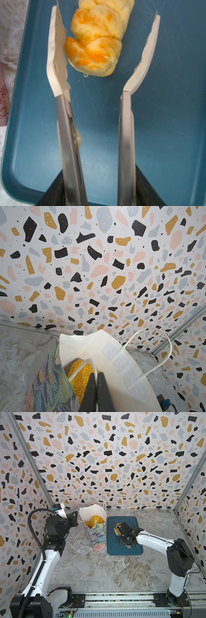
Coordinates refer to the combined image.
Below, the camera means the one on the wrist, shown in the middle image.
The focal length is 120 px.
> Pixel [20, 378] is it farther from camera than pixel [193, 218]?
No
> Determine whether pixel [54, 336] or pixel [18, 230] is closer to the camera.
Pixel [18, 230]
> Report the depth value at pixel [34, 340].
Approx. 451 mm
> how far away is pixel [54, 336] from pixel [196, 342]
Approx. 883 mm
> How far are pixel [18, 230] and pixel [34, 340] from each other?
Approx. 357 mm
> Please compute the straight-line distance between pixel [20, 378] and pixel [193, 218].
Approx. 795 mm
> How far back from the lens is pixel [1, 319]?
Approx. 453 mm
